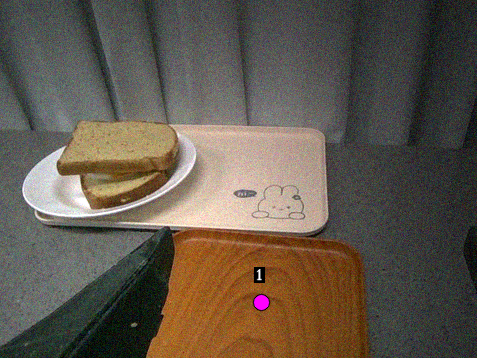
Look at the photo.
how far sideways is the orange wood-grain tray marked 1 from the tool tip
For the fingers to line up with the orange wood-grain tray marked 1, the hand should shift 0.030 m to the left.
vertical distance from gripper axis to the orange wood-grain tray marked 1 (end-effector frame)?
In the wrist camera image, the vertical offset of the orange wood-grain tray marked 1 from the gripper's pointing line is 0.226 m down.
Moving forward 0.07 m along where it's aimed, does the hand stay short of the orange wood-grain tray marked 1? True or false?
True
